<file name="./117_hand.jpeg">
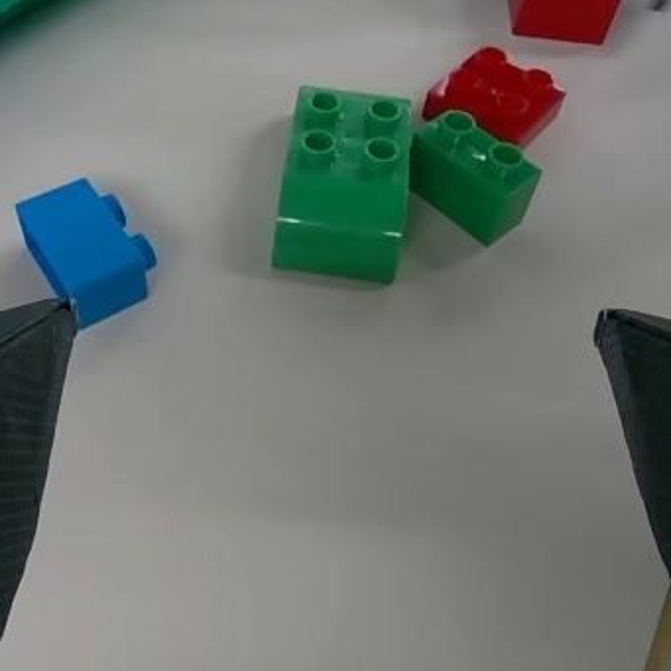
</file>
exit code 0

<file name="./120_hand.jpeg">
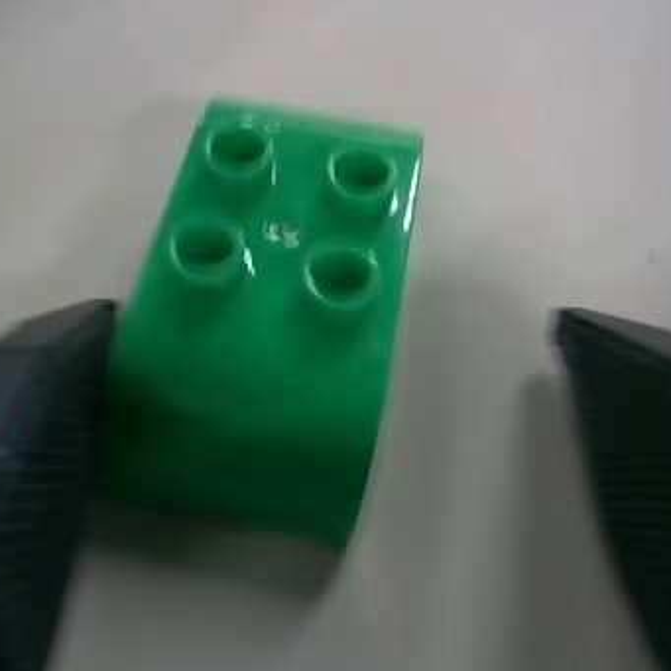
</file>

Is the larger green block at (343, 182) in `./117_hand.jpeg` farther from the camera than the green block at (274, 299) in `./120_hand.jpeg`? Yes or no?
Yes

